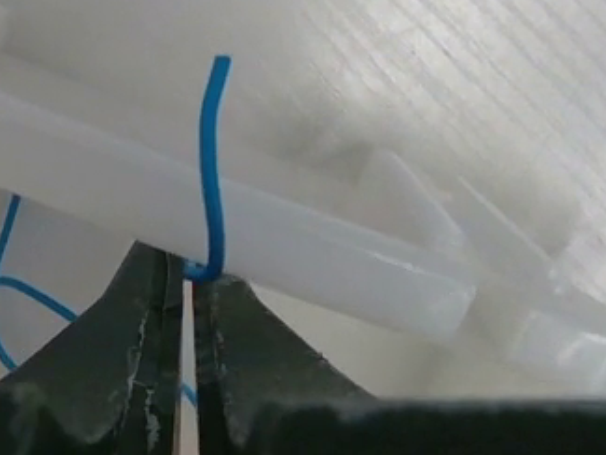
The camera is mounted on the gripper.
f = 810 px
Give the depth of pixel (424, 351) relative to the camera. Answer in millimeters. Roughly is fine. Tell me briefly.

Pixel (424, 351) lies at roughly 191 mm from the camera.

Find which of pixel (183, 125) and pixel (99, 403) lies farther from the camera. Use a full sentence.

From the camera's viewpoint, the farther of pixel (183, 125) and pixel (99, 403) is pixel (183, 125).

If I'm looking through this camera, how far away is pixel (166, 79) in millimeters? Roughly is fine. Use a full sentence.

The distance between the camera and pixel (166, 79) comes out to 173 mm.

